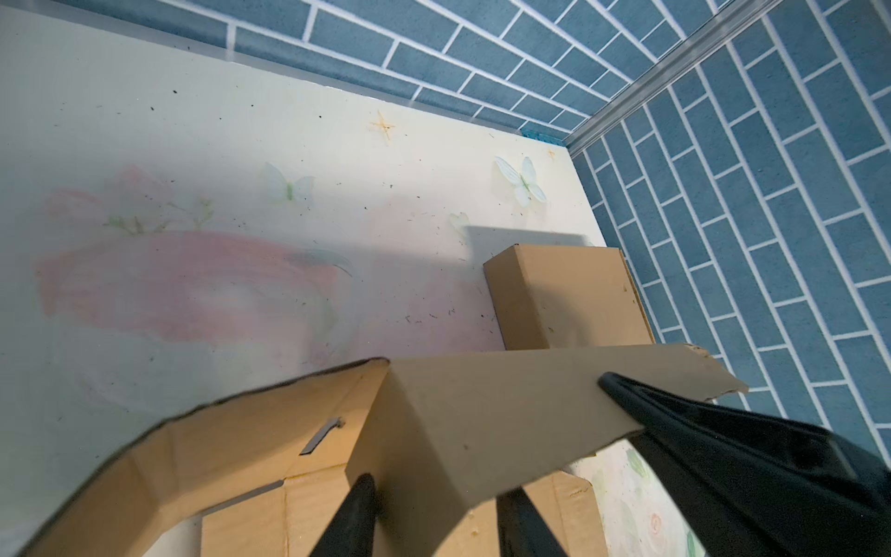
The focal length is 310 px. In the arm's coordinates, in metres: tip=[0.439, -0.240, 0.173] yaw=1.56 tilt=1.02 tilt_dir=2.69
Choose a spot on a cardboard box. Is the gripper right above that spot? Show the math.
Cardboard box: at (447, 461)
Where the gripper would land: (430, 485)
Error right in the picture ≈ -0.007 m, after correcting for the viewing angle (in raw pixels, the point is right of the landing spot)
Error up in the picture ≈ 0.007 m
Picture right, in the arm's axes = (cos(yaw), sin(yaw)) = (cos(1.56), sin(1.56)) = (0.011, 1.000)
Picture up, in the arm's axes = (-sin(yaw), cos(yaw)) = (-1.000, 0.011)
Move = error right × picture right + error up × picture up = -0.007 × (0.011, 1.000) + 0.007 × (-1.000, 0.011) = (-0.007, -0.007) m
New position = tip + move = (0.439, -0.240) + (-0.007, -0.007) = (0.432, -0.247) m
Distance to move = √((-0.007)² + (-0.007)²) = 0.010 m
Lined up (within 0.02 m)? 0.010 < 0.02, so yes
